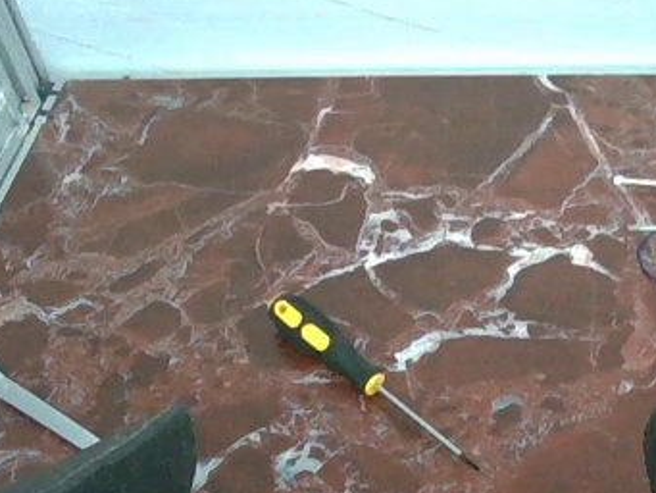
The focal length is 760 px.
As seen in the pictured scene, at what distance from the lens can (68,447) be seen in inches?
16.27

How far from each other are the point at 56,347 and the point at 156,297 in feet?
0.214

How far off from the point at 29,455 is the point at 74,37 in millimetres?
401

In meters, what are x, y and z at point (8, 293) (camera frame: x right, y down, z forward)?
(-0.201, 0.032, 0.504)

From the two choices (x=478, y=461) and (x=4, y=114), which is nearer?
(x=478, y=461)

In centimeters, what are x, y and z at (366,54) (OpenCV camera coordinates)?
(3.5, -16.2, 66.4)

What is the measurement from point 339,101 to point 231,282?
0.686 ft

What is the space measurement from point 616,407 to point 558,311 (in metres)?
0.075

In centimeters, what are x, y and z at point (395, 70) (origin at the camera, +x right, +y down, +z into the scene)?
(5.9, -14.8, 65.6)

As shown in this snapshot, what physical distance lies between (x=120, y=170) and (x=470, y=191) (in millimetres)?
259

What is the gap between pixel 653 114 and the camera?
1.924ft

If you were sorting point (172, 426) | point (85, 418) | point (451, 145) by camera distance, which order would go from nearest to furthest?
point (172, 426)
point (85, 418)
point (451, 145)

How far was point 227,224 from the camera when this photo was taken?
534mm

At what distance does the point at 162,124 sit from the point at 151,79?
6.9 cm

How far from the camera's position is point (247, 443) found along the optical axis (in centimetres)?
40.5

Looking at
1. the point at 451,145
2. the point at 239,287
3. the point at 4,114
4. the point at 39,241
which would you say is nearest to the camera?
the point at 239,287

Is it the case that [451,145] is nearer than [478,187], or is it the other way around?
[478,187]

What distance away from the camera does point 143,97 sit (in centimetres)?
65.6

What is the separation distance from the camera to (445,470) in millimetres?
380

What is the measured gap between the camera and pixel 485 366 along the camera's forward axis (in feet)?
1.395

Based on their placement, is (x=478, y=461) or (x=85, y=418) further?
(x=85, y=418)

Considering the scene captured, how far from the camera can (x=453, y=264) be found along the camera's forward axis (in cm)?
48.7

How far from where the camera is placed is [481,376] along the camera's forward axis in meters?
0.421
